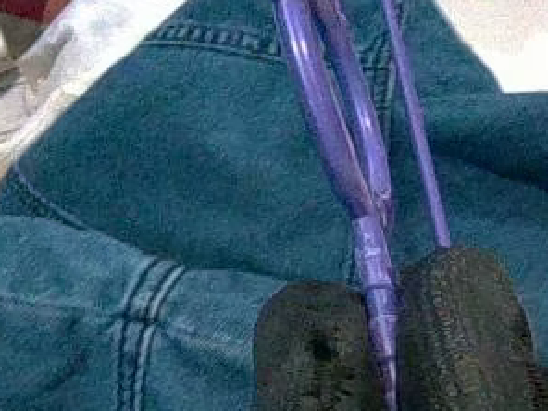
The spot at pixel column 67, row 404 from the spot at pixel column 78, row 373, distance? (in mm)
12 millimeters.
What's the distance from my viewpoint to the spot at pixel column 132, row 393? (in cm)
24.9 centimeters.
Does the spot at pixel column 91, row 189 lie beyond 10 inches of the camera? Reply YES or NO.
YES.
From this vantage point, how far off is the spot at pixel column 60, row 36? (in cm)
39.0 centimeters.
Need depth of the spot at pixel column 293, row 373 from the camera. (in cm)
7.3 centimeters.
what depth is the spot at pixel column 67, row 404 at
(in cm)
25.9 centimeters.
